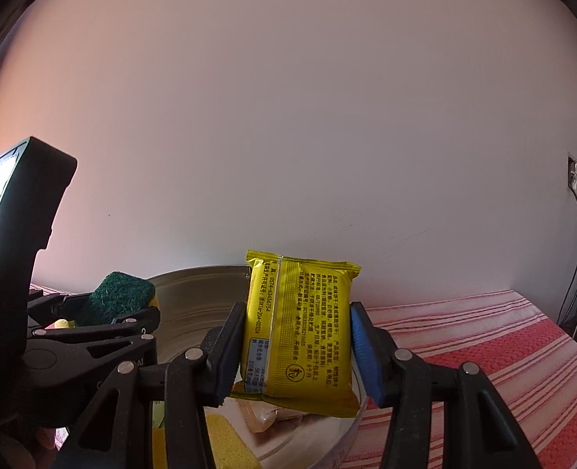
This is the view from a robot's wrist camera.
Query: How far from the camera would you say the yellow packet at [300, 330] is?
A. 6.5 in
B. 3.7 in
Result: B
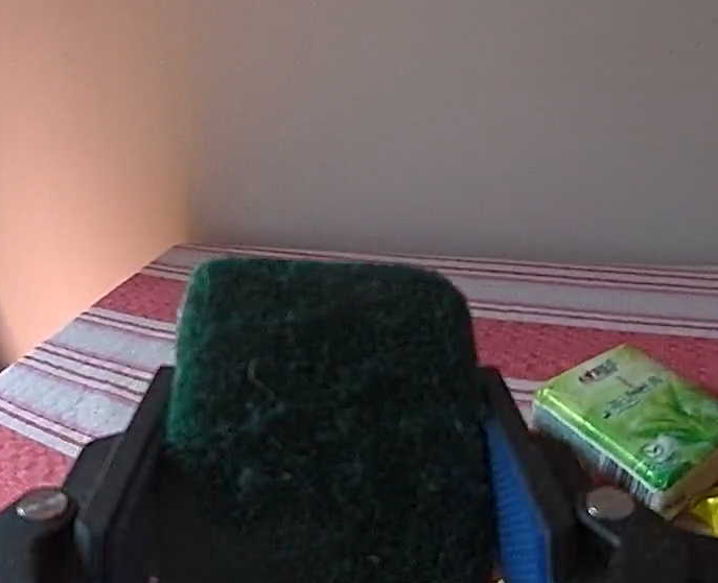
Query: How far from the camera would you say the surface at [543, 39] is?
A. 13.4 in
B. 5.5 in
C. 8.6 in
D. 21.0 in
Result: A
